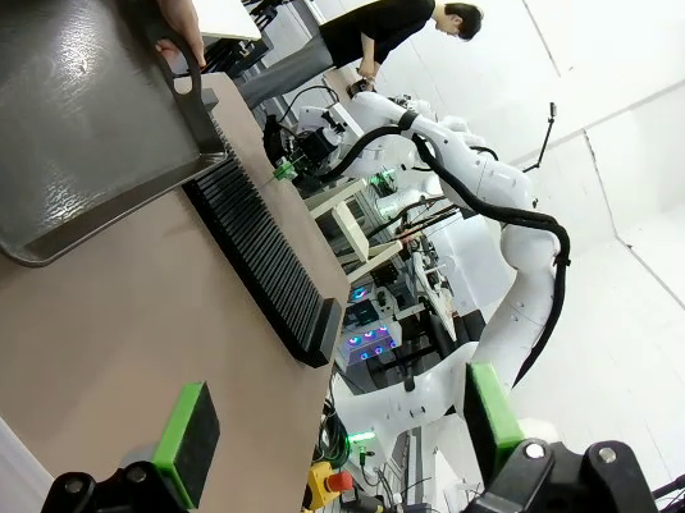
I'd like the distance from the camera to the spot at pixel (x=414, y=511). Measure in meters. No need to be exact.
Answer:
approx. 1.2 metres
What depth would a depth sensor at the camera report for the spot at pixel (x=660, y=47)? Measure in meters. No need to be exact.
Answer:
approx. 3.5 metres
Am I right that the spot at pixel (x=574, y=78) is closer to the camera than the spot at pixel (x=106, y=324), or not?
Answer:
no
the depth at the spot at pixel (x=309, y=413)? Measure in meters. No need to be exact.
Answer:
approx. 0.7 metres
Where along the depth axis is the spot at pixel (x=407, y=72), counting from the camera? Measure in meters. No need to be exact.
Answer:
approx. 4.0 metres
From where this photo was taken, how far away is the spot at pixel (x=645, y=344)? Measure in meters. No need to be exact.
Answer:
approx. 3.1 metres
